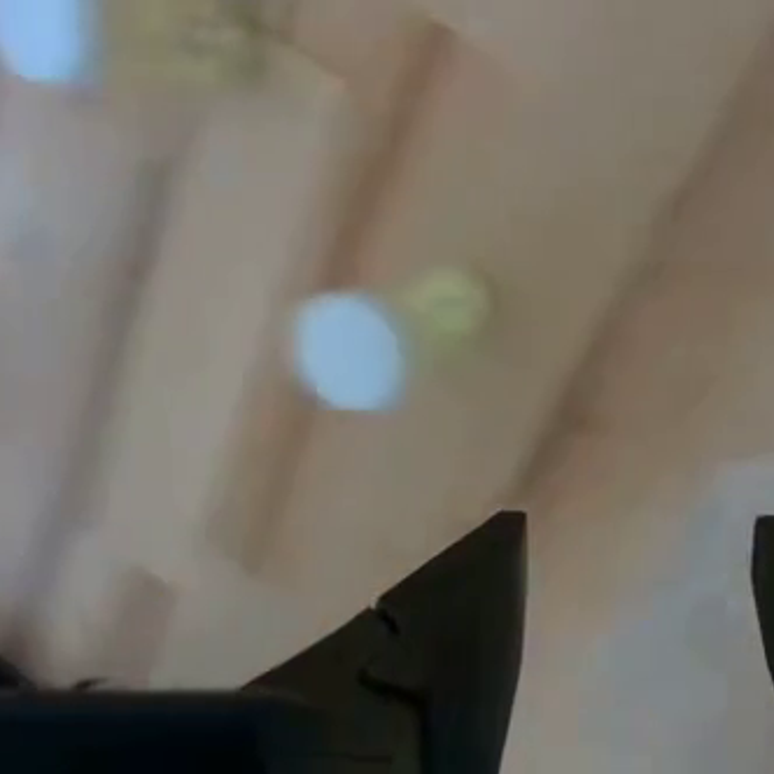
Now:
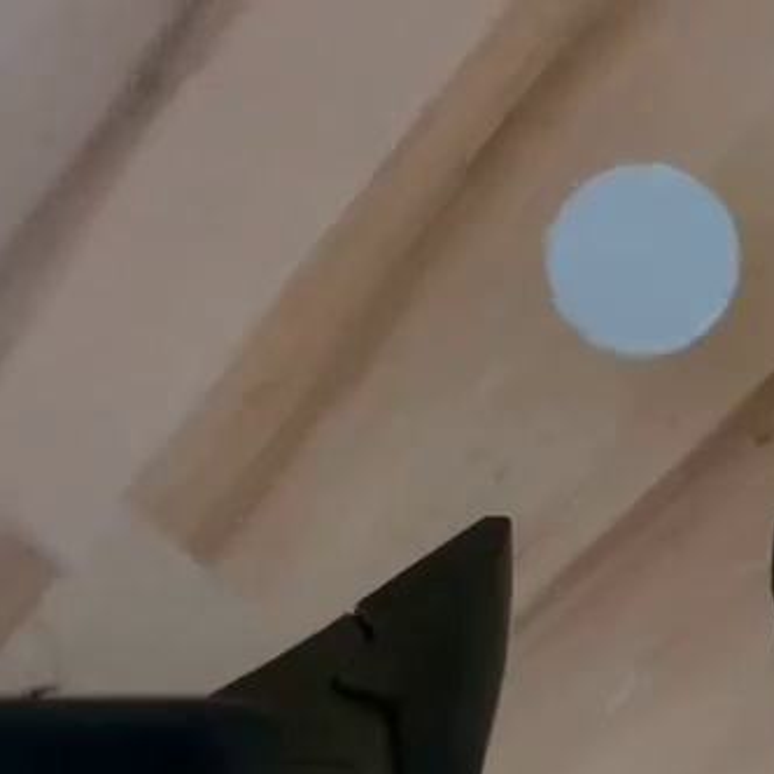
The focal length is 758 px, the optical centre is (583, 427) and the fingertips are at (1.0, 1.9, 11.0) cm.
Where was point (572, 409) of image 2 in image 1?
[439, 431]
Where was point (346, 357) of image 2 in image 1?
[296, 420]
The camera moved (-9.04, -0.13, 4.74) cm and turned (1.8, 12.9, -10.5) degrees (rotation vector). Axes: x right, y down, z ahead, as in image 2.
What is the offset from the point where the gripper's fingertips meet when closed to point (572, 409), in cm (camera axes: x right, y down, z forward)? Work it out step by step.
Same point in image 1: (439, 431)
Lens distortion: small
Corrected for the turn = (439, 431) rotated by (-1.8, -12.9, 10.5) degrees = (252, 411)
Parallax in x = 252 − 572 = -320 px
Pixels from centre = 252 − 583 = -331 px
Depth = (focal length × move right − pixels from centre × move ahead) / parallax = (758 × (-9.04) − (-331) × 4.74) / (-320) = (-6852.32 − (-1568.94)) / (-320) = -5283.38 / (-320) = 16.5 cm
Right of the camera = (x − centre x) × depth / focal length = (572 − 583) × 16.5 / 758 = -0.2 cm
Down from the camera = (y − centre y) × depth / focal length = (409 − 427) × 16.5 / 758 = -0.4 cm
From the fingertips = (right, down, depth) − fingertips = (-0.2, -0.4, 16.5) − (1.0, 1.9, 11.0) = (-1.2, -2.3, 5.5) cm
Would closing now pinch that exact spot? no
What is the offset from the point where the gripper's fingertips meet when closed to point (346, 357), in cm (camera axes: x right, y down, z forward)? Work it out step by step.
Same point in image 1: (296, 420)
Lens distortion: small
Corrected for the turn = (296, 420) rotated by (-1.8, -12.9, 10.5) degrees = (85, 369)
Parallax in x = 85 − 346 = -261 px
Pixels from centre = 85 − 583 = -498 px
Depth = (focal length × move right − pixels from centre × move ahead) / parallax = (758 × (-9.04) − (-498) × 4.74) / (-261) = (-6852.32 − (-2360.52)) / (-261) = -4491.8 / (-261) = 17.2 cm
Right of the camera = (x − centre x) × depth / focal length = (346 − 583) × 17.2 / 758 = -5.4 cm
Down from the camera = (y − centre y) × depth / focal length = (357 − 427) × 17.2 / 758 = -1.6 cm
From the fingertips = (right, down, depth) − fingertips = (-5.4, -1.6, 17.2) − (1.0, 1.9, 11.0) = (-6.4, -3.5, 6.2) cm
Would closing now pinch that exact spot? no
